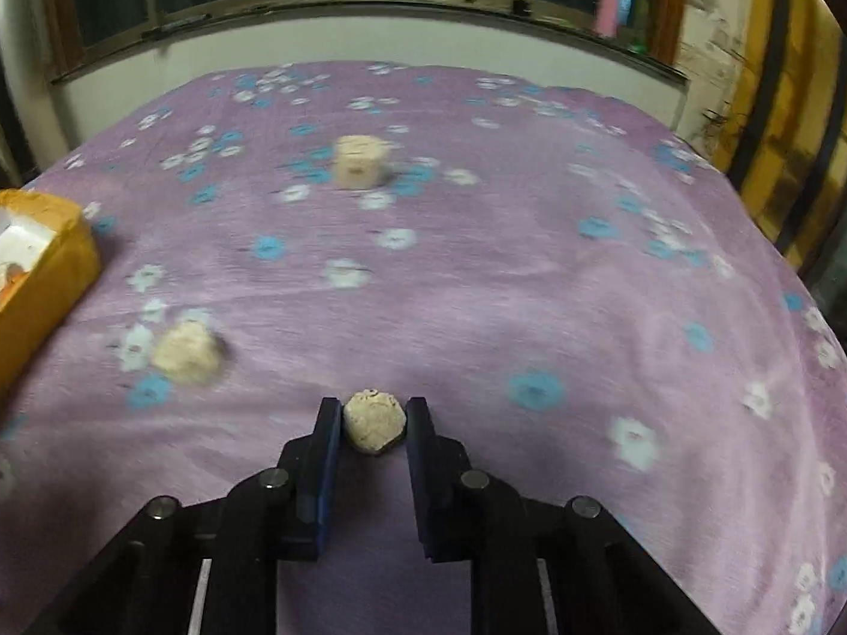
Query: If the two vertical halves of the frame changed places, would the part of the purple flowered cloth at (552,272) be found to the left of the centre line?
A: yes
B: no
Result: A
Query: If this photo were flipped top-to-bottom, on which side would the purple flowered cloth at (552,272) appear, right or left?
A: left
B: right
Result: B
